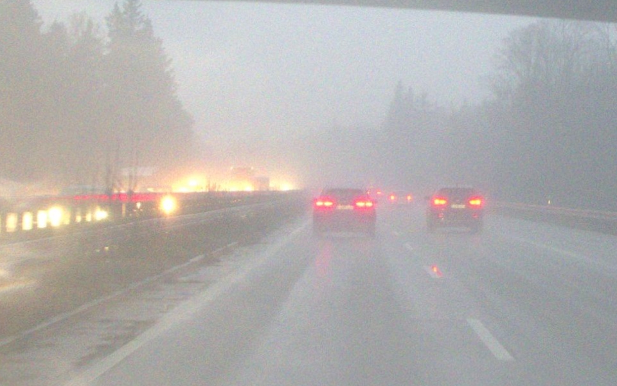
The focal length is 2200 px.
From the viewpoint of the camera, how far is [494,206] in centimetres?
7581

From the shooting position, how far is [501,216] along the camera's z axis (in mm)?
75822

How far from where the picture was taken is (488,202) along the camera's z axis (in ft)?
249

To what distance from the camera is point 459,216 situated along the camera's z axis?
75.8 m
